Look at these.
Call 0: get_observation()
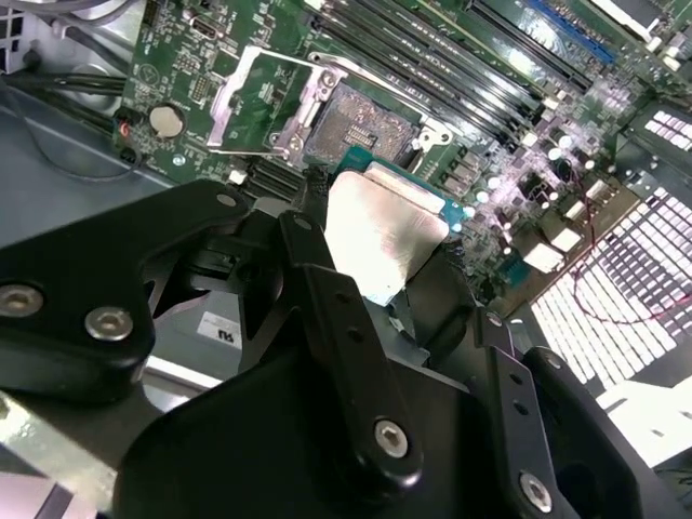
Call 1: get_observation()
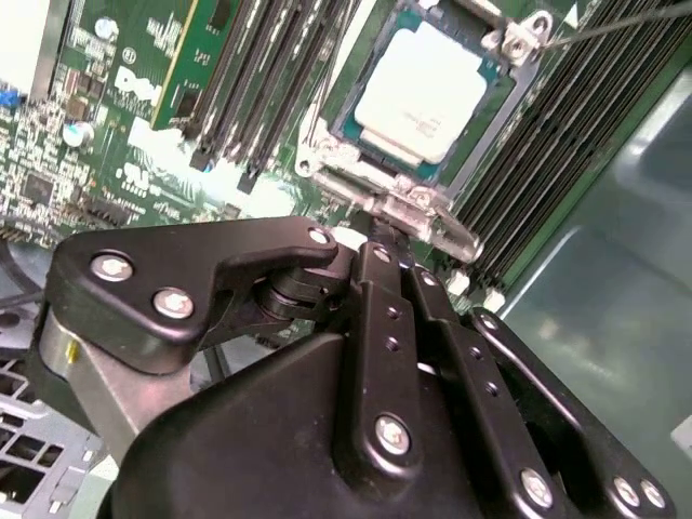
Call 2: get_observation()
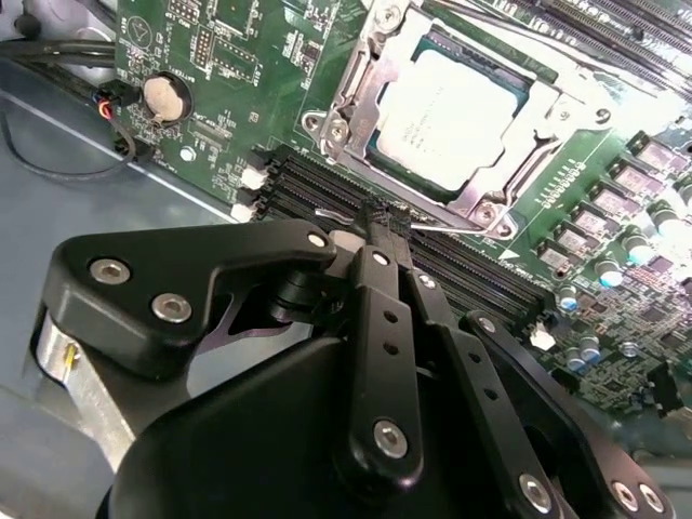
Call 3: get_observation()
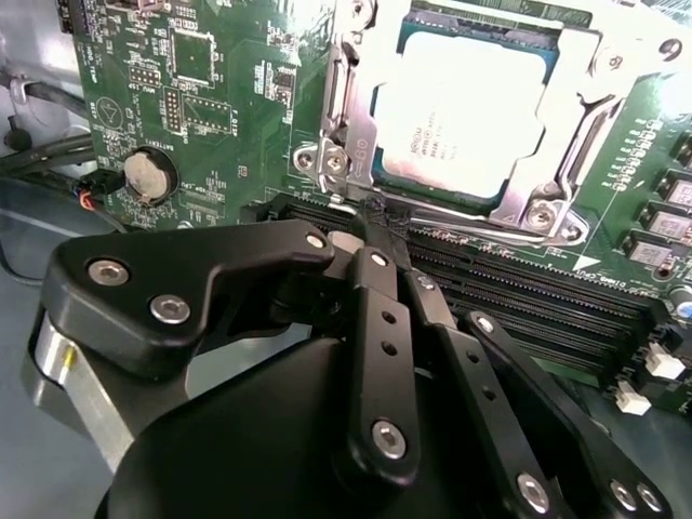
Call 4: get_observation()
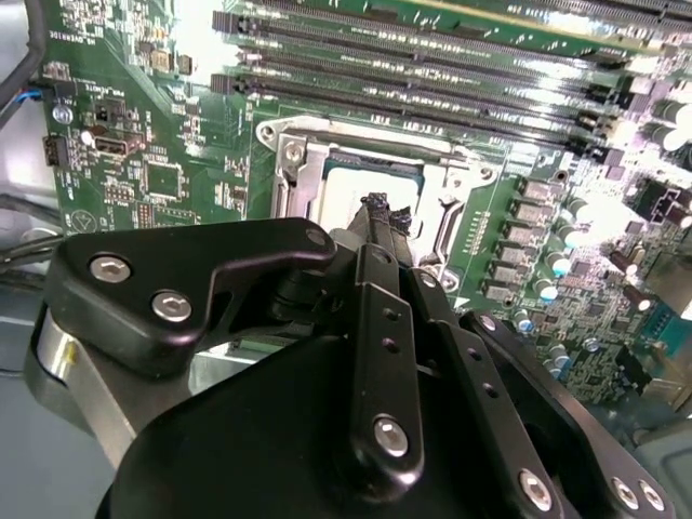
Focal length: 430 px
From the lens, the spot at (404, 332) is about 0.09 metres away.
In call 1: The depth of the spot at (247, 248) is 0.09 metres.
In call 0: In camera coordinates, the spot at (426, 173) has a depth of 0.29 metres.
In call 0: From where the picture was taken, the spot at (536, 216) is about 0.31 metres away.
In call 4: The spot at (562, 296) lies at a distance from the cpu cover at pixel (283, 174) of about 0.15 metres.
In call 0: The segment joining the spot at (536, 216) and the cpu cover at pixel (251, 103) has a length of 0.21 metres.
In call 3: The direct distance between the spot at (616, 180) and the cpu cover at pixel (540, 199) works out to 0.02 metres.
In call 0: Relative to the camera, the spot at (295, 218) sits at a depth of 0.11 metres.
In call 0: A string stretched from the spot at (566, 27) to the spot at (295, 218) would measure 0.21 metres.
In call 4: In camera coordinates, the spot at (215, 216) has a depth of 0.20 metres.
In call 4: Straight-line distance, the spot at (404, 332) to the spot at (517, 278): 0.14 metres.
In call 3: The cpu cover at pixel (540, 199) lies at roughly 0.13 metres from the camera.
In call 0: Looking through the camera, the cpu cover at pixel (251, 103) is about 0.27 metres away.
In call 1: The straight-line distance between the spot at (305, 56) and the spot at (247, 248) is 0.11 metres.
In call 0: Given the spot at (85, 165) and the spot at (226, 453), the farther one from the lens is the spot at (85, 165).
